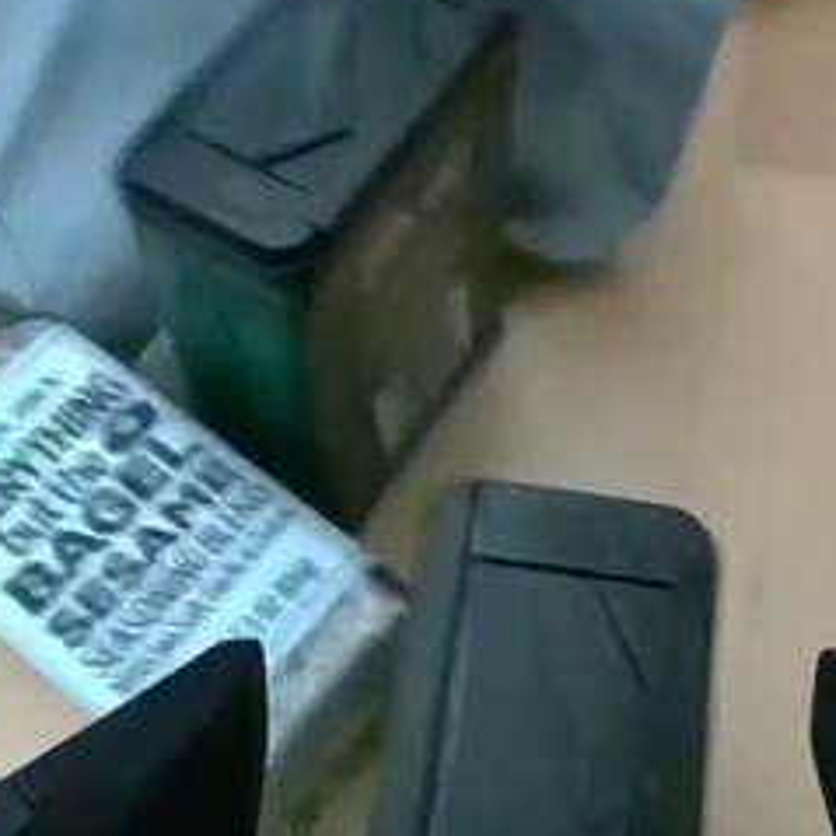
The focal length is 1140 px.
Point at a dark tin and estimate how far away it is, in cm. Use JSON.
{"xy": [529, 781], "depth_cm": 10.5}
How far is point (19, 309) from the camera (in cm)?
18.2
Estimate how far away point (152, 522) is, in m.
0.161
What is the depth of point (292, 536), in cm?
16.1
